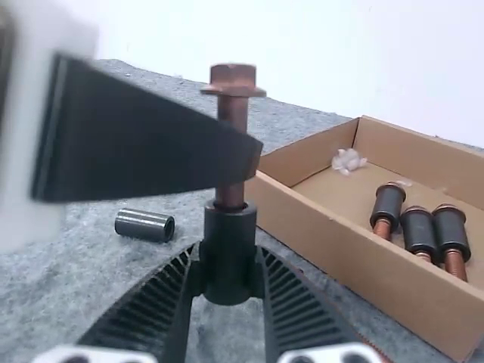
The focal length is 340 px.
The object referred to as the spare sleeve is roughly 36 millimetres long.
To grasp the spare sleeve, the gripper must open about 17 millimetres.
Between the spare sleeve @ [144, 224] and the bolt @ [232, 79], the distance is 135 millimetres.
